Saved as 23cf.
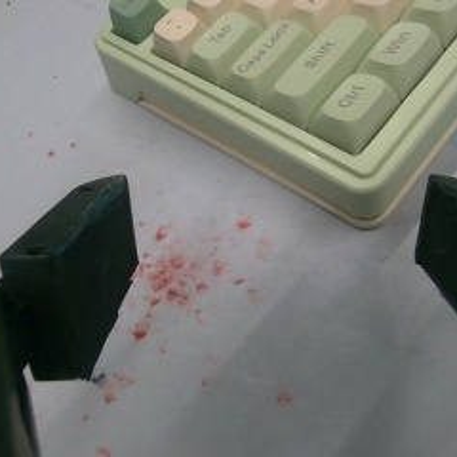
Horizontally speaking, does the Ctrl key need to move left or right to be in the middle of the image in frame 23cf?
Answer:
left
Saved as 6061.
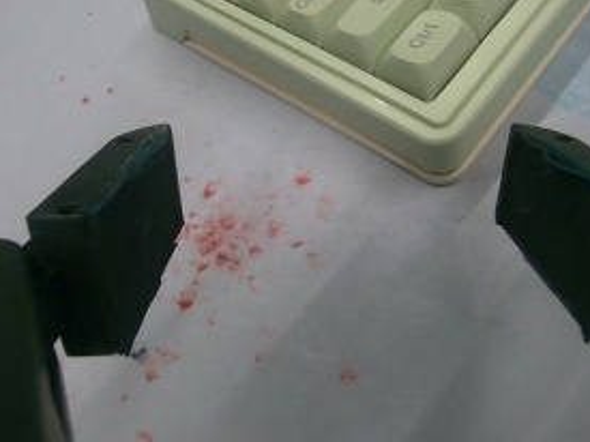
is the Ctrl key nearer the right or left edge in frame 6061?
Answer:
right
